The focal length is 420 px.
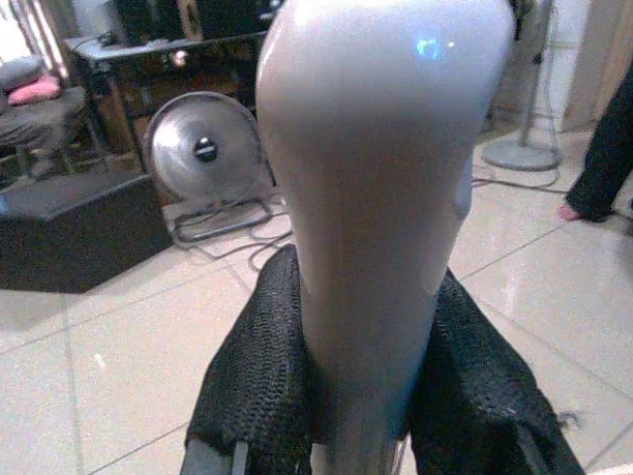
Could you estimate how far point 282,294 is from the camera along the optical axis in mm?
67

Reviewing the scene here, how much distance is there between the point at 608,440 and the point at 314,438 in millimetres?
1005

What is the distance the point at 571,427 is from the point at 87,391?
105.3cm

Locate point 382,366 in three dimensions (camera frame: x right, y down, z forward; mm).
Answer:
(9, 19, 61)

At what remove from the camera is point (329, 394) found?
0.209 ft

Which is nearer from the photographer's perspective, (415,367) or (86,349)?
(415,367)

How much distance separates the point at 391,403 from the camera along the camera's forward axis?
66mm

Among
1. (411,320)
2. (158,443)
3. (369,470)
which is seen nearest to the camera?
(411,320)

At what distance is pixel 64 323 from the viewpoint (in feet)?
3.869

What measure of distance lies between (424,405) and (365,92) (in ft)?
0.159

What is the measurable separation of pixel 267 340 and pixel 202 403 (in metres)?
0.013

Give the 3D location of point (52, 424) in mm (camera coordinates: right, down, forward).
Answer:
(-579, 410, 921)

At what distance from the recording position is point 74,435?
899 mm

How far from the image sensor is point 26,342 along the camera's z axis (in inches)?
44.51

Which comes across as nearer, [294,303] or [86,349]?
[294,303]

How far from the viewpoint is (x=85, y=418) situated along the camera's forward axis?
3.041ft

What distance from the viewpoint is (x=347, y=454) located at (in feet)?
0.242

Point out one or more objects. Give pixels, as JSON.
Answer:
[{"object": "broom handle", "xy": [379, 197]}]
